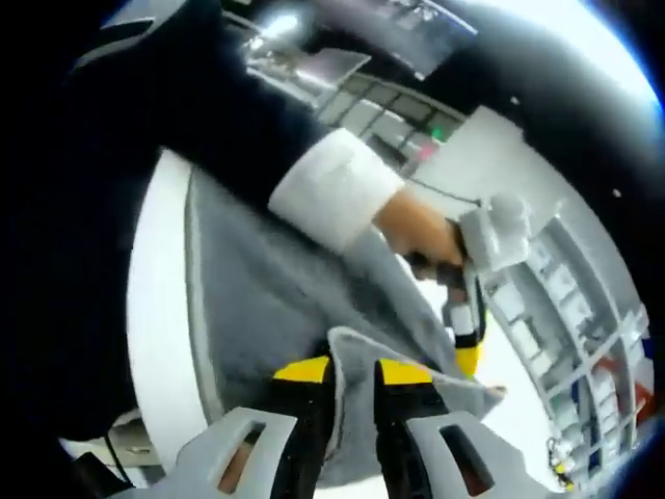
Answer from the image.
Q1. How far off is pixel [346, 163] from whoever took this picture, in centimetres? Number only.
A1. 18.7

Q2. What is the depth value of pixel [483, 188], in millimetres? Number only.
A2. 2262

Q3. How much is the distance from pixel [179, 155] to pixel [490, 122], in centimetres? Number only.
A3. 328.3

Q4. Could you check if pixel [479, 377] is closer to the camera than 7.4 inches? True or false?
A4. false

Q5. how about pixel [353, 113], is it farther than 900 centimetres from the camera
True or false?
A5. false

